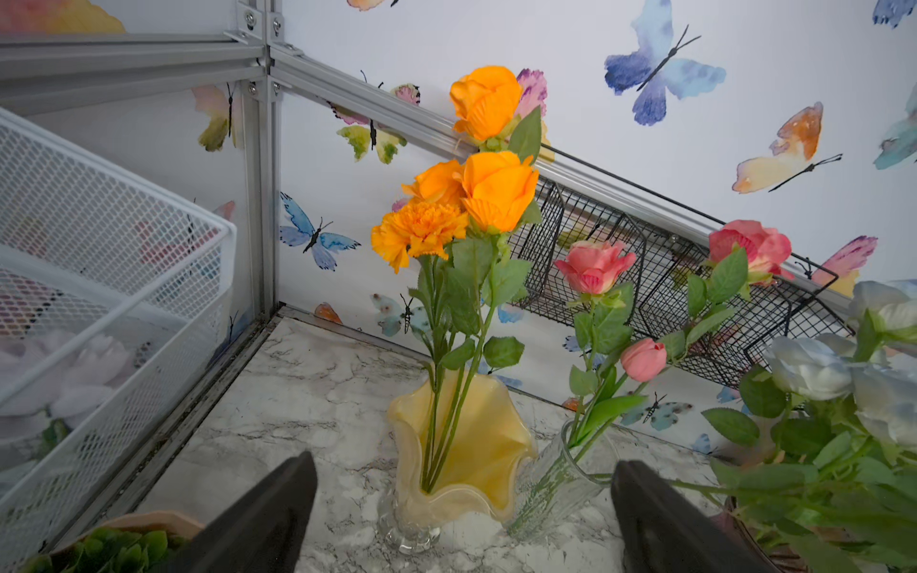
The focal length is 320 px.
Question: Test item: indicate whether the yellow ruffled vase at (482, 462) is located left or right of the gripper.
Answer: Hmm, right.

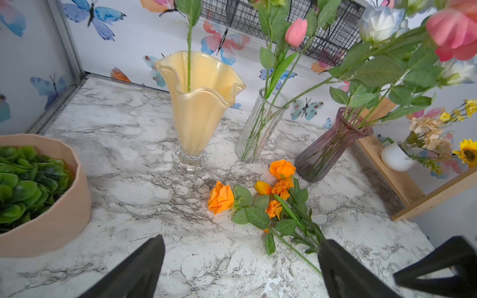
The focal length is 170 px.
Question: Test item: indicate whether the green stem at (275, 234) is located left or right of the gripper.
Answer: Hmm, right.

